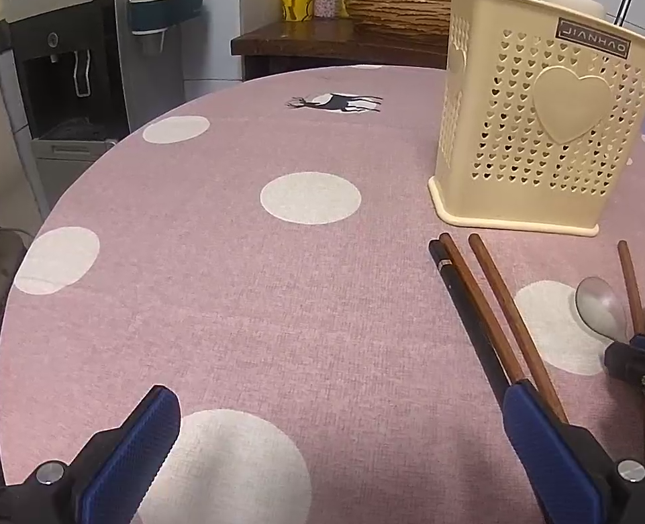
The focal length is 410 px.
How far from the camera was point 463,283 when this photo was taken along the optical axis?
0.219 m

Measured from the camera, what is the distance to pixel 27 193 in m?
0.866

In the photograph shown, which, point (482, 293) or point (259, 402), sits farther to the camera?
point (482, 293)

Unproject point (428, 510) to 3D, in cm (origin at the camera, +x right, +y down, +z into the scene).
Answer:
(3.9, 9.5, 13.2)

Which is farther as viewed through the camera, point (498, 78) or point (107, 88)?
point (107, 88)

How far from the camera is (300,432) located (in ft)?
0.524

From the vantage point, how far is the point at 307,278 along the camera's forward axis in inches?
9.02

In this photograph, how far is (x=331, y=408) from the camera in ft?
0.553

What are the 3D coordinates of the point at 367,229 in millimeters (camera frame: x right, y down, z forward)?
(29, -21, 264)

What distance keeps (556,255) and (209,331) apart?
224mm

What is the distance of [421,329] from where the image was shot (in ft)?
0.663

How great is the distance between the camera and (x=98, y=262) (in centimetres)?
23.8

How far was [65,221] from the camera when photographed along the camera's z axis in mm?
273

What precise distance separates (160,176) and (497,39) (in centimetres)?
27.0

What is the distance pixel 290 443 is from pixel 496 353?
0.350 feet

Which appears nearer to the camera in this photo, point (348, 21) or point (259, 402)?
point (259, 402)

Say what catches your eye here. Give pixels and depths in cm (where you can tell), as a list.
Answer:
- water dispenser (72, 41)
- chopsticks (487, 316): 20.1 cm
